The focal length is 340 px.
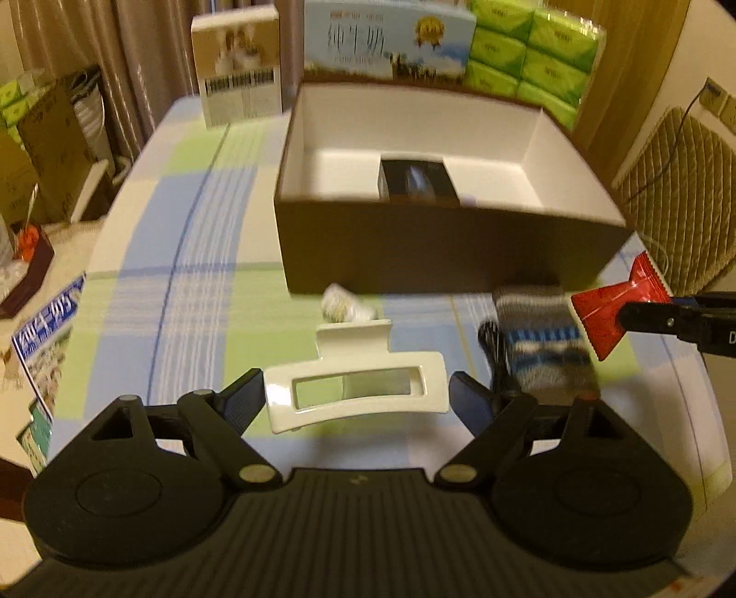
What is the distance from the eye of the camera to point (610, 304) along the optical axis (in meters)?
0.184

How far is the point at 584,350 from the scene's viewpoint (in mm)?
275

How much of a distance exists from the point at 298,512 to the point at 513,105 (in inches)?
19.38

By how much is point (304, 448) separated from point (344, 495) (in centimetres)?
20.5

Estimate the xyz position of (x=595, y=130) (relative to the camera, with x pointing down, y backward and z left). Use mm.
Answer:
(-445, -695, -651)

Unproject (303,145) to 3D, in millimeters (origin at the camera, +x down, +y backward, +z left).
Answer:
(-193, -418, 72)

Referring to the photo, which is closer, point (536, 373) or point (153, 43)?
point (536, 373)

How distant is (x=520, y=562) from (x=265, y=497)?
0.147ft

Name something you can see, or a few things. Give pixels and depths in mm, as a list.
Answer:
- checked tablecloth (184, 294): 309 mm
- open brown box (451, 248): 269 mm
- black carton (419, 181): 351 mm

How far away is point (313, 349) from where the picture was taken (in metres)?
0.288

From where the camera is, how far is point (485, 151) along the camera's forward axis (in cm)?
44.9

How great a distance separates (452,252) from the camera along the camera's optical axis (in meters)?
0.274

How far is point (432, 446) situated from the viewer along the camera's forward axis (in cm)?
24.4

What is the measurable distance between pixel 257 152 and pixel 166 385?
0.336m

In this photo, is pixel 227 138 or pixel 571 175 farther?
pixel 227 138

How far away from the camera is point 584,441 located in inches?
2.45

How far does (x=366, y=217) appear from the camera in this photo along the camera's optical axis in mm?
238

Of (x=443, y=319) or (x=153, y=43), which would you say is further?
(x=153, y=43)
